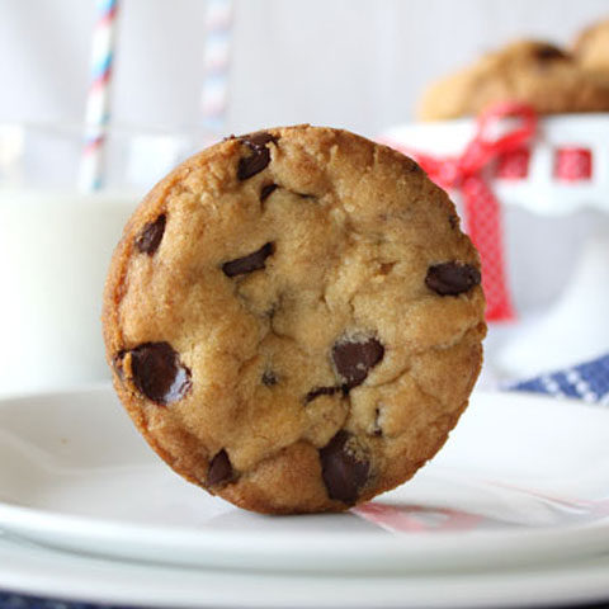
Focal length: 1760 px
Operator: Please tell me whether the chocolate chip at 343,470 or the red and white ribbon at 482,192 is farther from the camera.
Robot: the red and white ribbon
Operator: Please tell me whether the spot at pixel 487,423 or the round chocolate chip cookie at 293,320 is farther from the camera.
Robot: the spot at pixel 487,423
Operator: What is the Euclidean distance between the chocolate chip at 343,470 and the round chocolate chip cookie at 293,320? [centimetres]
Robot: 3.0 cm
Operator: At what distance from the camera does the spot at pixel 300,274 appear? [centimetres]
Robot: 32.6 cm
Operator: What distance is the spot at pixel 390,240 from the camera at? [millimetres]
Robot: 331 mm
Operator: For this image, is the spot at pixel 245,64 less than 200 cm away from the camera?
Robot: yes
